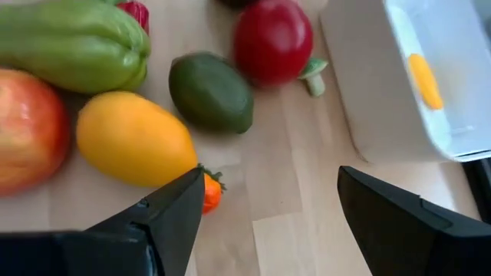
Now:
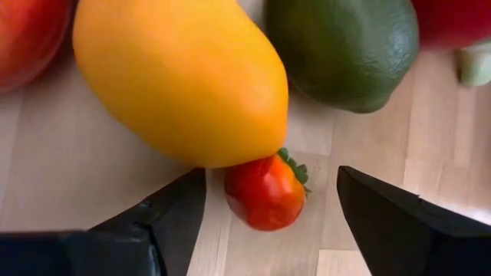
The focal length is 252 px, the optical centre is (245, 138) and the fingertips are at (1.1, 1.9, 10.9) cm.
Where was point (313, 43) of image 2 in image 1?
[195, 107]
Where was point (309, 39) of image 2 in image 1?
[193, 106]
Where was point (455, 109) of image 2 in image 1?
[313, 111]
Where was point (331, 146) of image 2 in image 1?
[240, 157]
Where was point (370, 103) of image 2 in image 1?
[239, 127]
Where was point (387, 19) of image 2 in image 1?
[227, 86]
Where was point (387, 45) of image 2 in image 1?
[232, 98]
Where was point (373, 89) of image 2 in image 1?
[234, 121]
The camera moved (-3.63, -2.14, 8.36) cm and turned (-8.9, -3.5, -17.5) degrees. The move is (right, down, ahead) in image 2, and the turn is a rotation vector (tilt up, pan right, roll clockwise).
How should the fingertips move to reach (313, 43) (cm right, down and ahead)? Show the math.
Match in image 1: (195, 107)
Lens distortion: small
Without the rotation = (195, 107) rotated by (8.9, 3.5, 17.5) degrees = (227, 55)
Shift in x = 227 - 313 = -86 px
Pixels from centre = 227 - 245 = -18 px
Depth = (focal length · move right - pixels from centre · move ahead) / shift = (252 · (-3.63) - (-18) · 8.36) / (-86) = (-914.76 - (-150.48)) / (-86) = -764.28 / (-86) = 8.9 cm
Right of the camera = (x - centre x) · depth / focal length = (313 - 245) · 8.9 / 252 = 2.4 cm
Down from the camera = (y - centre y) · depth / focal length = (43 - 138) · 8.9 / 252 = -3.4 cm
From the fingertips = (right, down, depth) - fingertips = (2.4, -3.4, 8.9) - (1.1, 1.9, 10.9) = (1.3, -5.3, -2.0) cm
Between the fingers? no
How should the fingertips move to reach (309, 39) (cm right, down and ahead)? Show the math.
Match in image 1: (193, 106)
Lens distortion: small
Without the rotation = (193, 106) rotated by (8.9, 3.5, 17.5) degrees = (225, 54)
Shift in x = 225 - 309 = -84 px
Pixels from centre = 225 - 245 = -20 px
Depth = (focal length · move right - pixels from centre · move ahead) / shift = (252 · (-3.63) - (-20) · 8.36) / (-84) = (-914.76 - (-167.2)) / (-84) = -747.56 / (-84) = 8.9 cm
Right of the camera = (x - centre x) · depth / focal length = (309 - 245) · 8.9 / 252 = 2.3 cm
Down from the camera = (y - centre y) · depth / focal length = (39 - 138) · 8.9 / 252 = -3.5 cm
From the fingertips = (right, down, depth) - fingertips = (2.3, -3.5, 8.9) - (1.1, 1.9, 10.9) = (1.2, -5.4, -2.0) cm
Between the fingers? no
